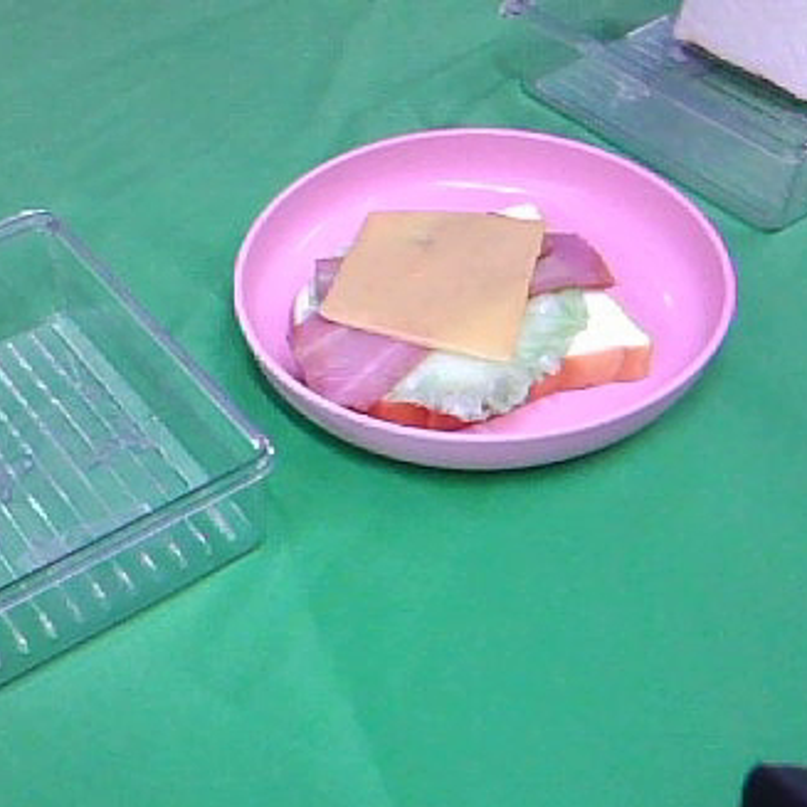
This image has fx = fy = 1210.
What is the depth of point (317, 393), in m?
0.478
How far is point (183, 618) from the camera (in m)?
0.446
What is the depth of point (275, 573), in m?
0.457
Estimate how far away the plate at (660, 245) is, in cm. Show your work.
Physical size ≈ 20.7 cm
Edge pixels: (235, 298), (734, 298)
Size in pixels = 734 − 235 = 499 px
Depth = focal length × physical size / size in pixels = 1210 × 20.7 / 499 = 50.2 cm
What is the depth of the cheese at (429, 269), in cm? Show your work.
Physical size ≈ 7.9 cm
Edge pixels: (352, 249), (526, 295)
Size in pixels = √((526 − 352)² + (295 − 249)²) = 180 px
Depth = focal length × physical size / size in pixels = 1210 × 7.9 / 180 = 53.1 cm
